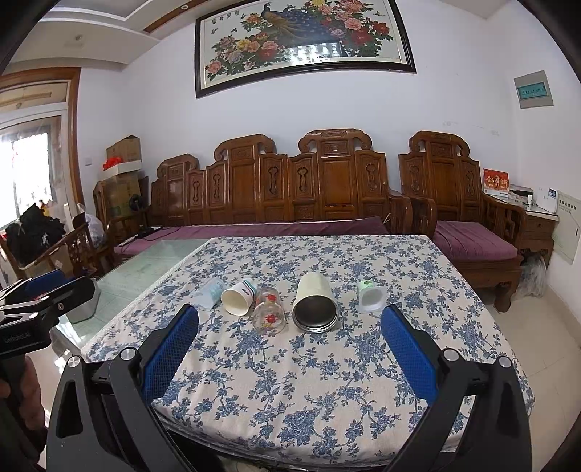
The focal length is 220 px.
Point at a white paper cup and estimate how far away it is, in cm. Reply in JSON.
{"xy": [236, 298], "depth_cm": 49.2}
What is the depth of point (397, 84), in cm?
118.0
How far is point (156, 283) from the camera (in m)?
0.665
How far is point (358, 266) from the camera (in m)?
0.663
